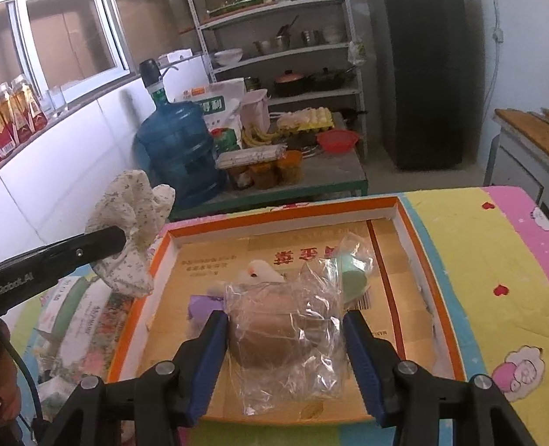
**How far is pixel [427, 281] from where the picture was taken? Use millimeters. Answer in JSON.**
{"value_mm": 208}

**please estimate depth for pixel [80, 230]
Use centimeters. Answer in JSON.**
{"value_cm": 62.0}

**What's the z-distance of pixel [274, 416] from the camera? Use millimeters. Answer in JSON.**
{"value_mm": 159}

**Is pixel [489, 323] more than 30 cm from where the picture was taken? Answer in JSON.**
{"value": false}

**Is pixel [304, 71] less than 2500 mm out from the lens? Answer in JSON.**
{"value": true}

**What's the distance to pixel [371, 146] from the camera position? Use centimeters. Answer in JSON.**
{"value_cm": 211.7}

